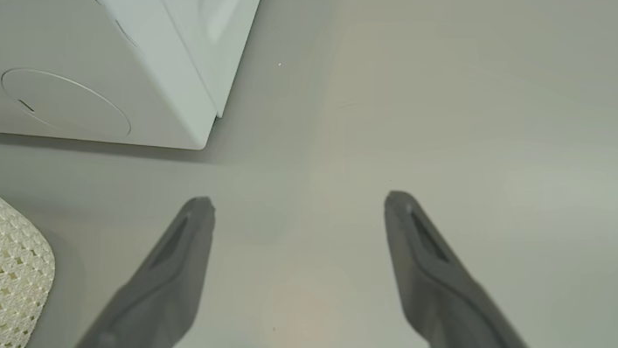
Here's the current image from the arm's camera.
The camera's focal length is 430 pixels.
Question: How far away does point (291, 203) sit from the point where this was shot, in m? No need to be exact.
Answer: 0.40 meters

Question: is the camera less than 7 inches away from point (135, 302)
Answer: yes

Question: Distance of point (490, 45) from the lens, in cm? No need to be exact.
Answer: 46 centimeters

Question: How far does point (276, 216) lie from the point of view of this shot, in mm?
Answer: 399 millimeters

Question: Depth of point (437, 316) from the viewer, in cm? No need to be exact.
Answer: 9 centimeters

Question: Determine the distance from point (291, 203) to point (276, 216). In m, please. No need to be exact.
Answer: 0.02 meters

